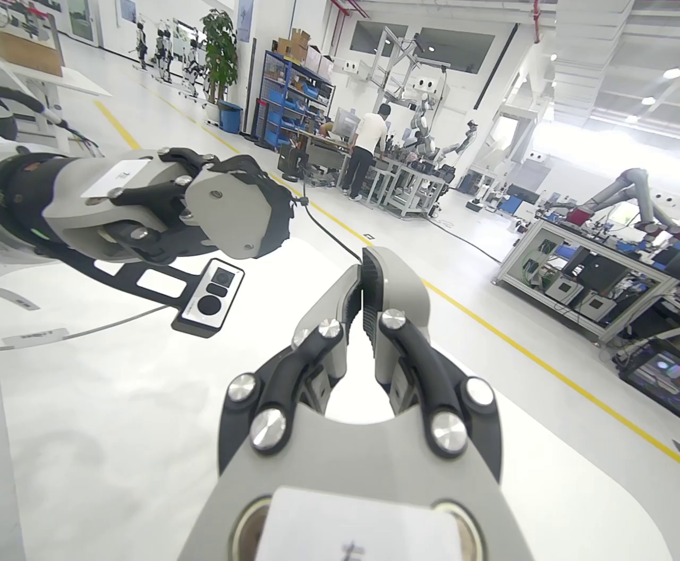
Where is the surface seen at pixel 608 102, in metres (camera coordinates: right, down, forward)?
(4.749, -3.075, 4.528)

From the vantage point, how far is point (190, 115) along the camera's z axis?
4.448 meters

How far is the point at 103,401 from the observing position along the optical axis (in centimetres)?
28.8

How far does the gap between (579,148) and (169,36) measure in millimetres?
8802

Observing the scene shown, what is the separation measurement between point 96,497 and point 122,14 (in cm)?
806.2

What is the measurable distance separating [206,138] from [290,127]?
4.713 feet

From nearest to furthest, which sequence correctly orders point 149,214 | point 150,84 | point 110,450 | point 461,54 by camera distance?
1. point 149,214
2. point 110,450
3. point 150,84
4. point 461,54

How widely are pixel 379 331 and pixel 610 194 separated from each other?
3.850 metres

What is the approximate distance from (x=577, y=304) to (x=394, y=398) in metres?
3.504

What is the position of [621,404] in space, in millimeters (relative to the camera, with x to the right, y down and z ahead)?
(2024, 1099, 1831)

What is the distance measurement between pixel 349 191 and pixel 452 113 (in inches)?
138.38

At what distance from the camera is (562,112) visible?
5.103m

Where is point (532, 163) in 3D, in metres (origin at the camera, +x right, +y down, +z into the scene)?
(4.062, -2.335, 5.599)

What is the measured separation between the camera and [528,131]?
5533 millimetres

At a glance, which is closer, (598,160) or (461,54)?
(598,160)

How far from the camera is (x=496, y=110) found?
17.543 feet

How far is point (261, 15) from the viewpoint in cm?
386.1

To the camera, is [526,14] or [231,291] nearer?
[231,291]

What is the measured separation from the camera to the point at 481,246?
14.195ft

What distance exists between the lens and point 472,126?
158.97 inches

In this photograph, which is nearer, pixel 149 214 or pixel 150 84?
pixel 149 214

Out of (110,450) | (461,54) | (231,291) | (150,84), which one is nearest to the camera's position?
(231,291)

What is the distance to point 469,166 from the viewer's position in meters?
6.191
